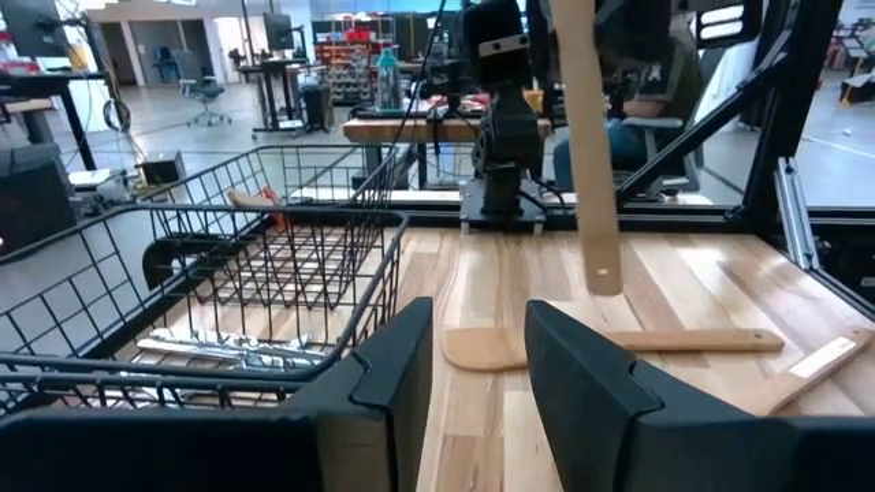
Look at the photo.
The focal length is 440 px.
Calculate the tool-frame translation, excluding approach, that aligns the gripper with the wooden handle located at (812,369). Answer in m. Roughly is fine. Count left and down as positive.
-0.30, 0.16
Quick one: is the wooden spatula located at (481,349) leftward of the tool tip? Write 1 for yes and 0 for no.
0
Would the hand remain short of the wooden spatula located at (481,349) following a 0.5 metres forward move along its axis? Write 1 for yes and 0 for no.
0
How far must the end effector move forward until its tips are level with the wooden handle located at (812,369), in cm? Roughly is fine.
21
